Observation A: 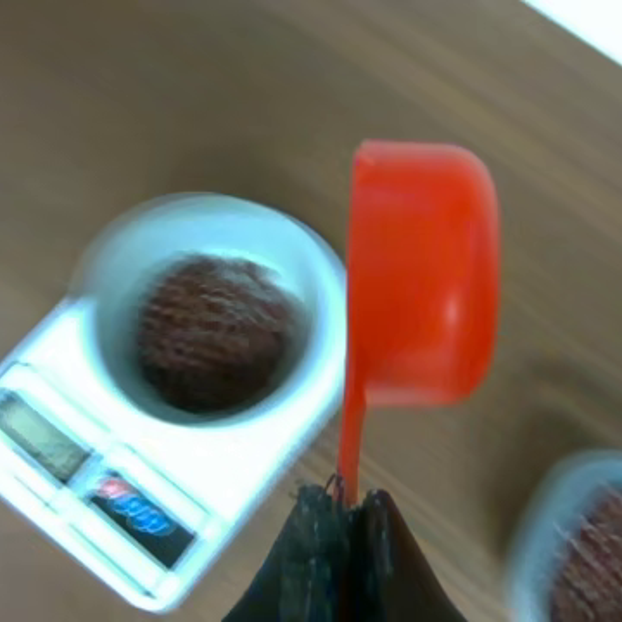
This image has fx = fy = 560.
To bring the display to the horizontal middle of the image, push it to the right.
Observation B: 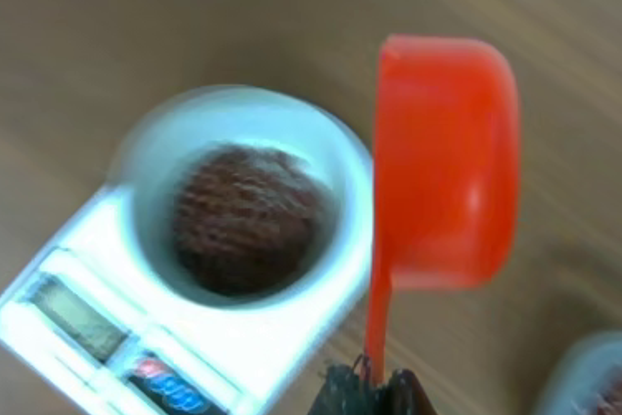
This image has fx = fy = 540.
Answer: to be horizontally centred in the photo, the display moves right.
